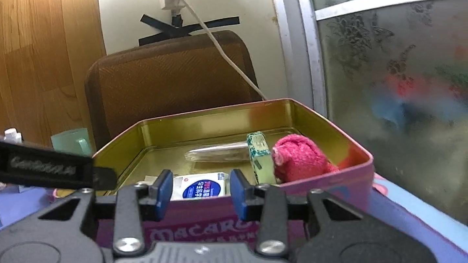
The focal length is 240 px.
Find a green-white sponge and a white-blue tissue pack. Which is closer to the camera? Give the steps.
Green-white sponge: pixel (259, 153), depth ≈ 24.7 cm
White-blue tissue pack: pixel (202, 186), depth ≈ 28.0 cm
Compare the depths: 24.7 < 28.0
Closer: green-white sponge
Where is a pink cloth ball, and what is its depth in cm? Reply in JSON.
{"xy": [300, 158], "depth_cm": 24.1}
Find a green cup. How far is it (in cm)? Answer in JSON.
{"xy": [71, 142], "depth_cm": 40.3}
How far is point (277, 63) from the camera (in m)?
0.562
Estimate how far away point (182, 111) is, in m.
0.506
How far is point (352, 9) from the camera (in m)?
0.349
